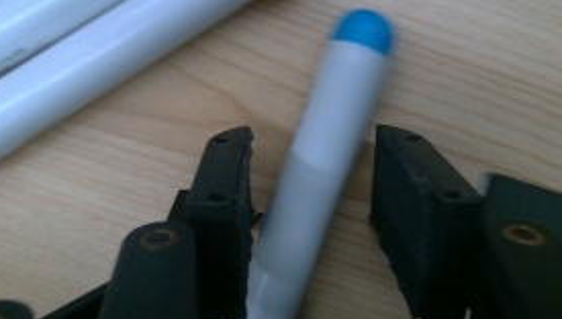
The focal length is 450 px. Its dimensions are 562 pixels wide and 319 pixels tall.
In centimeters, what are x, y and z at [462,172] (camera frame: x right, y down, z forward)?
(4.6, 0.3, 11.2)

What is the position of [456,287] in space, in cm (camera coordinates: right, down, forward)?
(2.8, 2.1, 7.3)

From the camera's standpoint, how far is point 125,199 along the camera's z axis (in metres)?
0.113

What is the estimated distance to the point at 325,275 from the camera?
11.4 centimetres

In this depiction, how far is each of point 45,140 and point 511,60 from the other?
12.0cm

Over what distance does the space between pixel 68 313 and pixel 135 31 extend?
60 mm

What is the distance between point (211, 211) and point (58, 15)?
6.5 cm

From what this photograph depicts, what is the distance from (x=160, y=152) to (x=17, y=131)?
3.2cm

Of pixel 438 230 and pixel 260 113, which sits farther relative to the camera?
pixel 260 113

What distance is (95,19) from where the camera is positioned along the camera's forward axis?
0.328 feet

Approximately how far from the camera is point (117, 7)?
98 millimetres

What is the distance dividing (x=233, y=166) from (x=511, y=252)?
44 millimetres

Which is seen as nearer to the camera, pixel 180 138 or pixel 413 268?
pixel 413 268

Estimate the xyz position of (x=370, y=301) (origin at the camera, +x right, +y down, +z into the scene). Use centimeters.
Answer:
(2.3, 3.6, 11.4)

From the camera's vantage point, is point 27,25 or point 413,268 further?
point 27,25

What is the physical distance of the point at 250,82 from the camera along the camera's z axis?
0.112 metres

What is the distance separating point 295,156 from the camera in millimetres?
104

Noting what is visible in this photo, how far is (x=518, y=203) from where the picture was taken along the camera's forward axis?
11.0 cm

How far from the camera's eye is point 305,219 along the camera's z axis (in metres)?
0.100

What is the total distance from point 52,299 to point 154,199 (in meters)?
0.037

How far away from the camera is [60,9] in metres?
0.097
